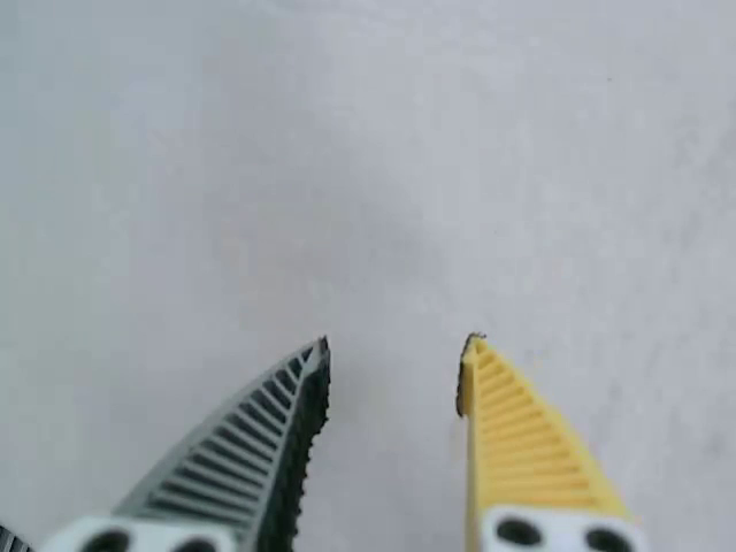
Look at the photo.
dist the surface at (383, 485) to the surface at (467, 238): 100 mm
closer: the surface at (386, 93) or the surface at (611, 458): the surface at (611, 458)
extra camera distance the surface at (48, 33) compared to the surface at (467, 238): 70 mm
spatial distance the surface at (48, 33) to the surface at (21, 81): 29 mm
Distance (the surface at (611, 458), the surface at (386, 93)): 158 mm
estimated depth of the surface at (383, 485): 201 mm
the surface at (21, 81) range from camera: 270 mm
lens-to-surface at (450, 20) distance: 202 mm
